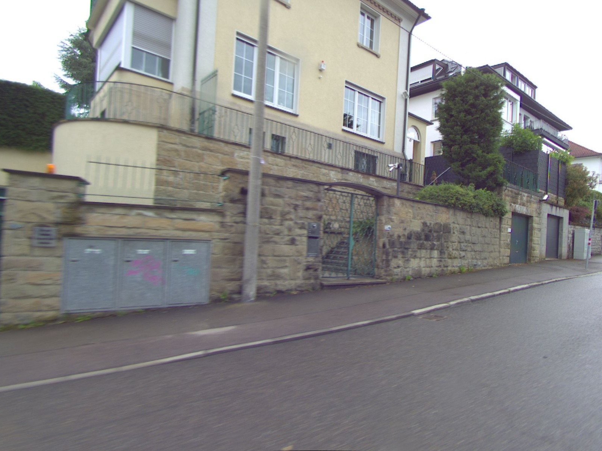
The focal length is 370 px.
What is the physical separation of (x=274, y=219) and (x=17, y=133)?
7551 millimetres

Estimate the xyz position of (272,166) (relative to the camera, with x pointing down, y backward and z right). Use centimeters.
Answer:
(-182, -1192, -90)

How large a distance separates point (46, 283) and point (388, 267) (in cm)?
775

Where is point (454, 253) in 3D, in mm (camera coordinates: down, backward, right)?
(924, -12555, 5302)

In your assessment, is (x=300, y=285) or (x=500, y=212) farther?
(x=500, y=212)

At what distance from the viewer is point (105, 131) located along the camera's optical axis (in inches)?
371

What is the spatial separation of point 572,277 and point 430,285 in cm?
576

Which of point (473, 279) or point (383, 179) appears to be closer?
point (473, 279)

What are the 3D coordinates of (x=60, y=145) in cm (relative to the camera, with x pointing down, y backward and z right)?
(-196, -980, -614)

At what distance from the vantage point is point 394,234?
34.5 feet

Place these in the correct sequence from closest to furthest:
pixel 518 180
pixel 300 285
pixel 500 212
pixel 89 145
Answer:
pixel 300 285 < pixel 89 145 < pixel 500 212 < pixel 518 180

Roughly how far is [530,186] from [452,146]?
606 centimetres

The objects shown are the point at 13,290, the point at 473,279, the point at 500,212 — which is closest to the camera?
the point at 13,290

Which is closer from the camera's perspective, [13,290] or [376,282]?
[13,290]

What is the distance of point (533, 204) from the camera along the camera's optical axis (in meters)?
16.9

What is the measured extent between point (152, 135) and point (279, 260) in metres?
4.66

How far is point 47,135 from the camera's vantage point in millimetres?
10636

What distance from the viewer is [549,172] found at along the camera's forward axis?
1919 centimetres

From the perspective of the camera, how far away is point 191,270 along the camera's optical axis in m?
7.31

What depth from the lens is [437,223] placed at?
11.9 m

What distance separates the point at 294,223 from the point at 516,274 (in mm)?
7841

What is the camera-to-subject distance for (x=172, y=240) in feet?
23.5

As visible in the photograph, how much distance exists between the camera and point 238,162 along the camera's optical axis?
11.1 metres
